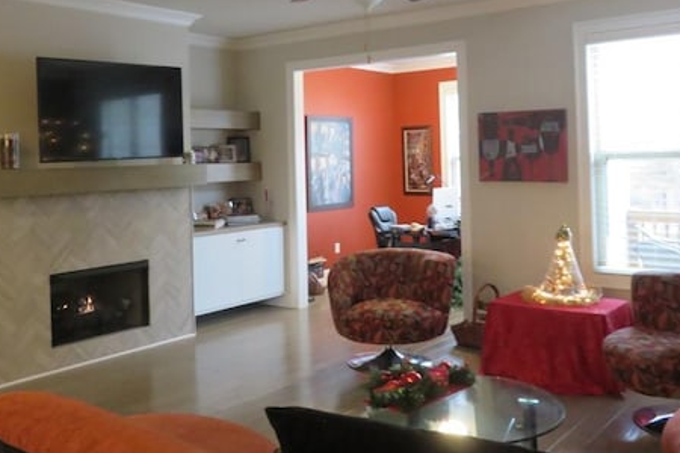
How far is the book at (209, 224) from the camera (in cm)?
648.0
